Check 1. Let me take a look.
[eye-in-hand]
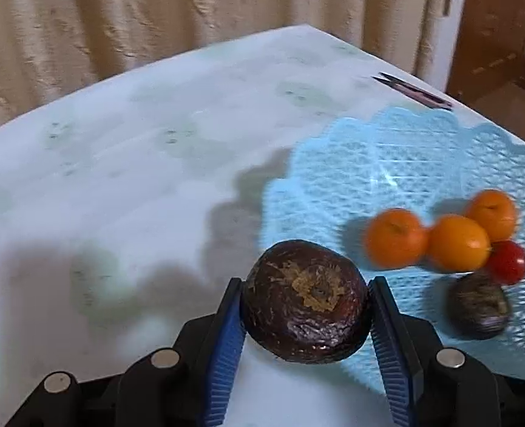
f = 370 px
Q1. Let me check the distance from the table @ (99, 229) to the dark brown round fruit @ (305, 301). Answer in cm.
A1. Roughly 21.8 centimeters.

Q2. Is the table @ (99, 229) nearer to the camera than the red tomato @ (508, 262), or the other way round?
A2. It's the red tomato.

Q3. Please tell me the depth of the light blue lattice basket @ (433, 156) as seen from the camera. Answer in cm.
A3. Roughly 25.7 centimeters from the viewpoint.

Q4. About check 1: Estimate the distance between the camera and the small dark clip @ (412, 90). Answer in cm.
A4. About 37.3 centimeters.

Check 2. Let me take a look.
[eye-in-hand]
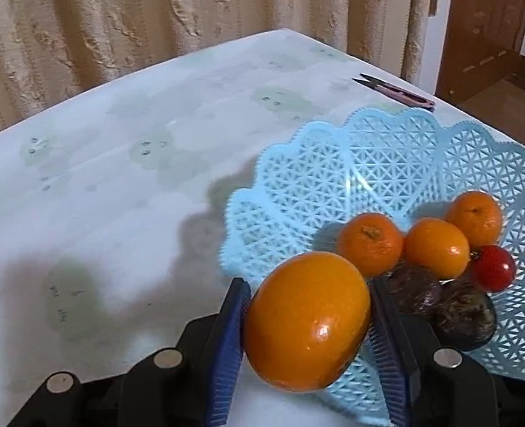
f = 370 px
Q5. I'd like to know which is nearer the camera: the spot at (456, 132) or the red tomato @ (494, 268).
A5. I'd say the red tomato @ (494, 268).

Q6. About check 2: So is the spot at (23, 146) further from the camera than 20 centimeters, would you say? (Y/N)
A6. Y

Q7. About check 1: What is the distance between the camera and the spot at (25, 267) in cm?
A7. The depth is 24.7 centimeters.

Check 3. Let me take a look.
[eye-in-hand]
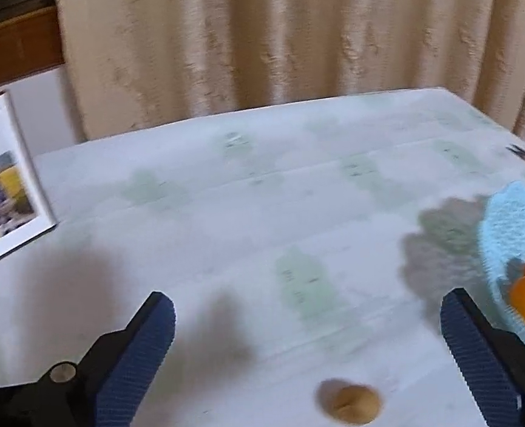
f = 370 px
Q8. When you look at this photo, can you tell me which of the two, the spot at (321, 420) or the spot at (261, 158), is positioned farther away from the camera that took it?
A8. The farther one is the spot at (261, 158).

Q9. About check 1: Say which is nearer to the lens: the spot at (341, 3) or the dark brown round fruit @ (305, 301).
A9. The dark brown round fruit @ (305, 301), I think.

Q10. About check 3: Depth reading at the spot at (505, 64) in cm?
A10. Depth: 75.3 centimeters.

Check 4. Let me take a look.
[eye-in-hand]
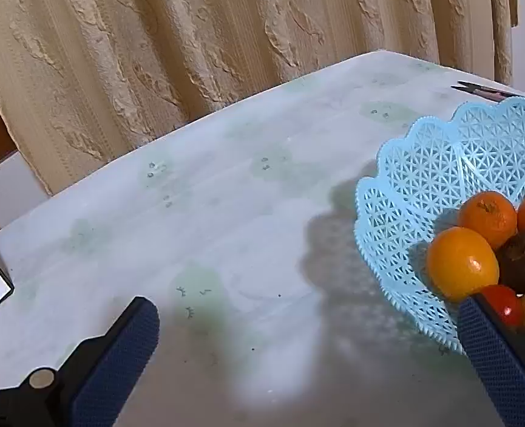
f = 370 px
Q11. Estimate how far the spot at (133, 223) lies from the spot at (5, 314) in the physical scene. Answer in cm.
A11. Looks like 18.2 centimeters.

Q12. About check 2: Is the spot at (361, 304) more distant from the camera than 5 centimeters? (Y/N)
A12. Y

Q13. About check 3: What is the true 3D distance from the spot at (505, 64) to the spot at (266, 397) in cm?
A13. Roughly 95.4 centimeters.

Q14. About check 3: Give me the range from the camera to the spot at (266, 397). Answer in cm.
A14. I'd say 21.7 centimeters.

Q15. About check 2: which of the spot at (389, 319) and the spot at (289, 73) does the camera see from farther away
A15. My answer is the spot at (289, 73).

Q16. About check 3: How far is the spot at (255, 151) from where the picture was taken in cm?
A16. Approximately 41.6 centimeters.

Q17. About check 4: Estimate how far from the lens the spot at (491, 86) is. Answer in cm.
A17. Maybe 35.4 centimeters.

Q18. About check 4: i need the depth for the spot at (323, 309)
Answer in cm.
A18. 22.0 centimeters from the camera.

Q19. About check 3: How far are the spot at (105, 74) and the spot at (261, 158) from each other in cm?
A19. Roughly 36.7 centimeters.

